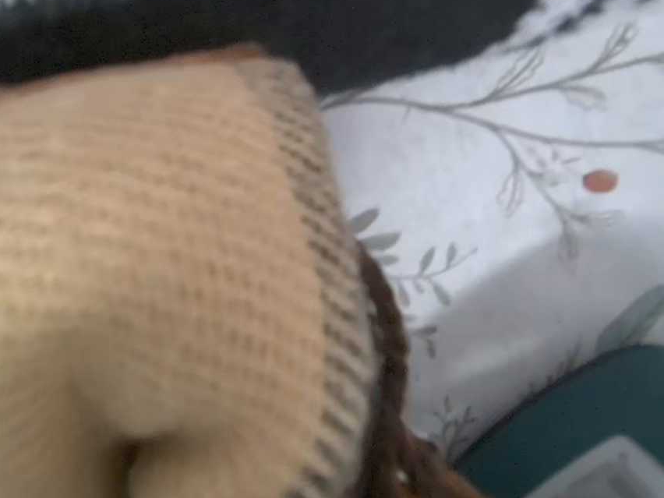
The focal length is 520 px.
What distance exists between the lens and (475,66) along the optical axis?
13.4cm

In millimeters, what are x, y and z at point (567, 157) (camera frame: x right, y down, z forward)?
(55, -22, 141)

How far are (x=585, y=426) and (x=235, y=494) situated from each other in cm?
9.0

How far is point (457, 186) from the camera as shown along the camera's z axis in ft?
0.45

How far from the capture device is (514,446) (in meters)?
0.13

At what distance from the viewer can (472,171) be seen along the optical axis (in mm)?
138

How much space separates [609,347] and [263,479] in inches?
4.53

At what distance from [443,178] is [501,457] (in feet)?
0.20

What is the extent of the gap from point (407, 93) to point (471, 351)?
0.205 feet

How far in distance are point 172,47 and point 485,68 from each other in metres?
0.08

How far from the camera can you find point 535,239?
0.468 feet

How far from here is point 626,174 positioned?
0.14 metres

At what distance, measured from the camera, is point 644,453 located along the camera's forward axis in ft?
0.38

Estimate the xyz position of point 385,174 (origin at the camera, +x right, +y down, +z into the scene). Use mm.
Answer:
(12, -18, 135)

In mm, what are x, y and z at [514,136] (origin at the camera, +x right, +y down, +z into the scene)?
(43, -26, 138)

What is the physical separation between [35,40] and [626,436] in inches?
5.08

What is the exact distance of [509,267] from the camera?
14.3 cm

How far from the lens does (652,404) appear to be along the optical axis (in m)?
0.12
